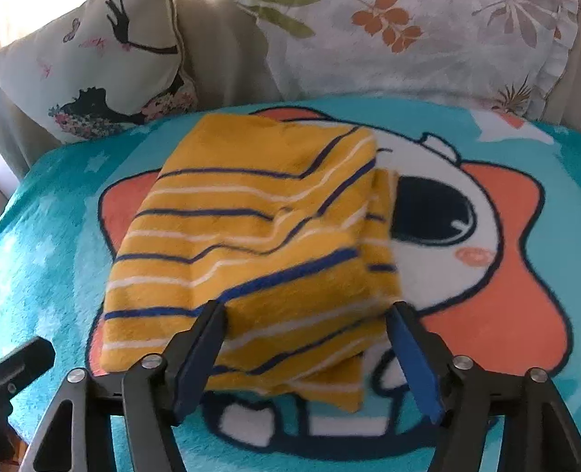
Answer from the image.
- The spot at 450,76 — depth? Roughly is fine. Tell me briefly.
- The camera sees the spot at 450,76 at a depth of 12 in.
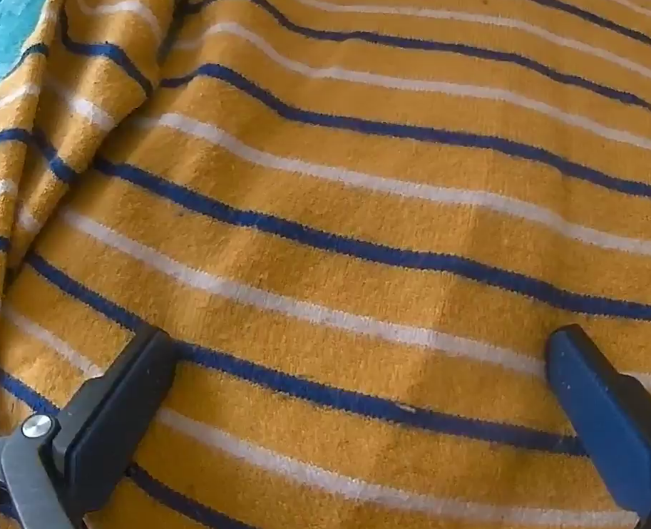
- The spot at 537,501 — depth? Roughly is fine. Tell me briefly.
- The camera sees the spot at 537,501 at a depth of 4 in.
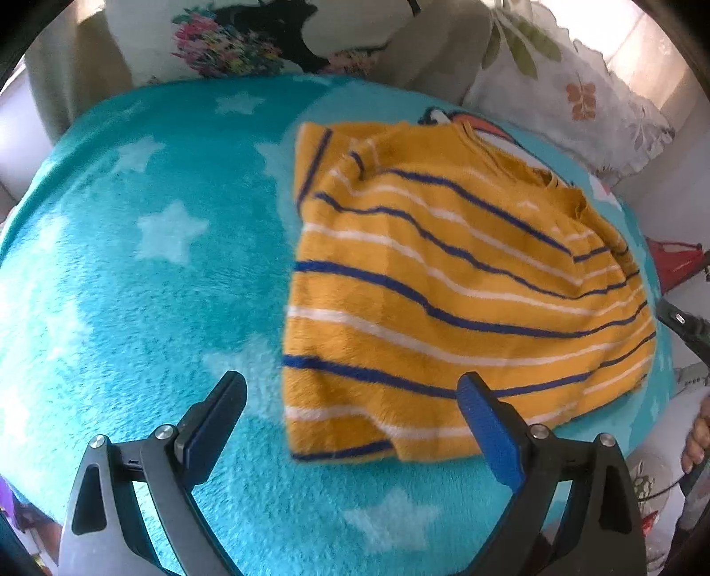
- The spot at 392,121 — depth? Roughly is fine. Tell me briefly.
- The camera sees the spot at 392,121 at a depth of 10 in.
